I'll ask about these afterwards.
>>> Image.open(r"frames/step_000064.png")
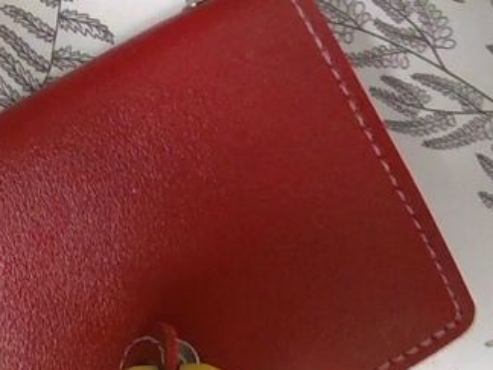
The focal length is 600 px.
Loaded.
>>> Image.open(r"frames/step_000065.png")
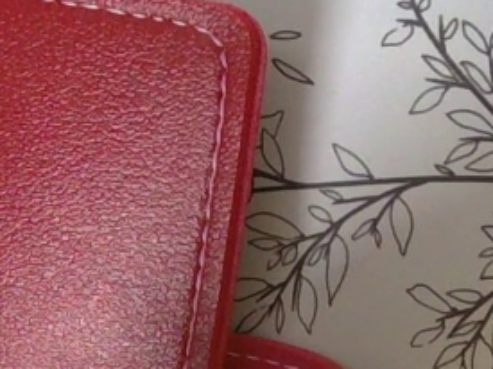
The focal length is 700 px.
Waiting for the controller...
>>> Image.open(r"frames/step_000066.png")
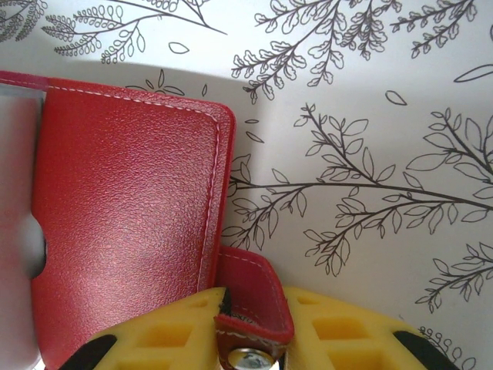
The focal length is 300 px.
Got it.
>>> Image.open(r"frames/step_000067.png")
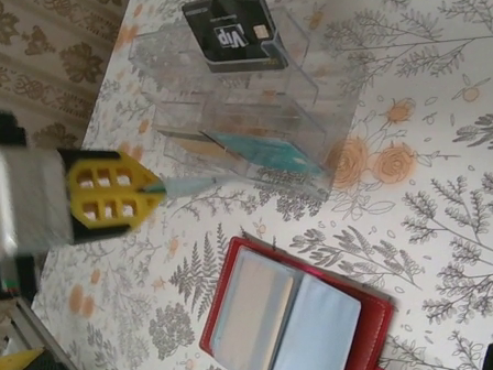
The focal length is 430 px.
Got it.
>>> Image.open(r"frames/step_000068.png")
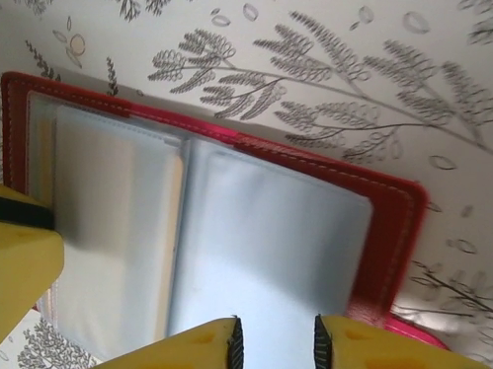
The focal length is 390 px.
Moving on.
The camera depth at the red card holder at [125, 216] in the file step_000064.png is eleven centimetres.
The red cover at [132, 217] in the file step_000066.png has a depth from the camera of nine centimetres.
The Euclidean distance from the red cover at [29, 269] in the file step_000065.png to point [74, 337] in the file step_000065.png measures one centimetre.
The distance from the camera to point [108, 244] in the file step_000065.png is nine centimetres.
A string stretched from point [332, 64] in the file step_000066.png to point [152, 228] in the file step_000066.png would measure seven centimetres.
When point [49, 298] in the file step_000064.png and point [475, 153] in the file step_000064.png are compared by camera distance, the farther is point [475, 153] in the file step_000064.png.
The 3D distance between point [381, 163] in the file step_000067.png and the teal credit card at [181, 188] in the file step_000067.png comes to fifteen centimetres.
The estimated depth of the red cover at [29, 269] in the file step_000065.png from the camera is nine centimetres.
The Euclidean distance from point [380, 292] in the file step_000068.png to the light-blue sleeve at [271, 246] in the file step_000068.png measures three centimetres.
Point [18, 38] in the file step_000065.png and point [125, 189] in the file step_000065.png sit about two centimetres from each other.
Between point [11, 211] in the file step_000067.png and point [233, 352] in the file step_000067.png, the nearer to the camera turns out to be point [11, 211] in the file step_000067.png.
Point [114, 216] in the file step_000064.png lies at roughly eleven centimetres from the camera.
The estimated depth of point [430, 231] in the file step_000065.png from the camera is eight centimetres.
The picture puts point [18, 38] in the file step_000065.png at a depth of nine centimetres.
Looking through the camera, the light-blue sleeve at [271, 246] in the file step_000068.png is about twelve centimetres away.
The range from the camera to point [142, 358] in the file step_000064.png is eleven centimetres.
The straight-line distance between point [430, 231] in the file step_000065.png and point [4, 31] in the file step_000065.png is six centimetres.
